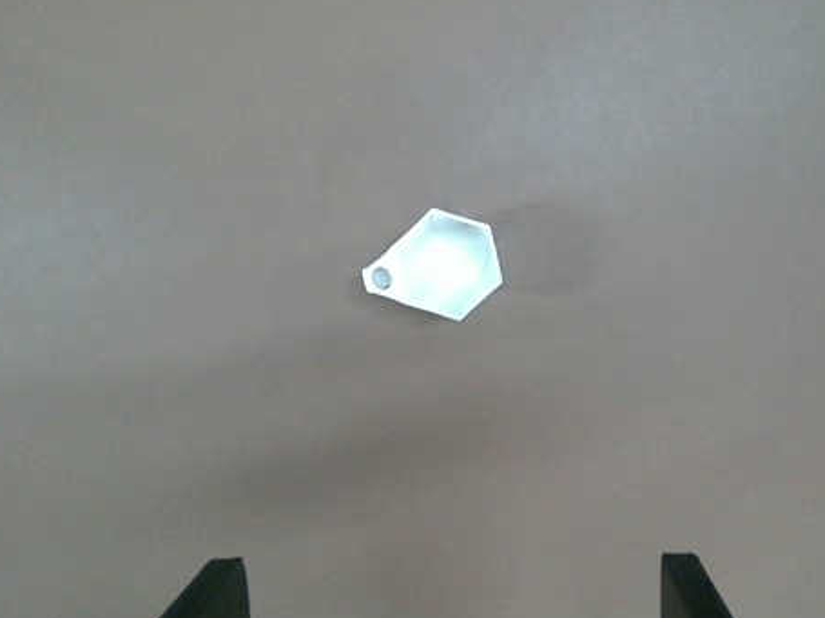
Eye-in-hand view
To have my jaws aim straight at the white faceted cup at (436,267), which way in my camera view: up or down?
Move the hand up.

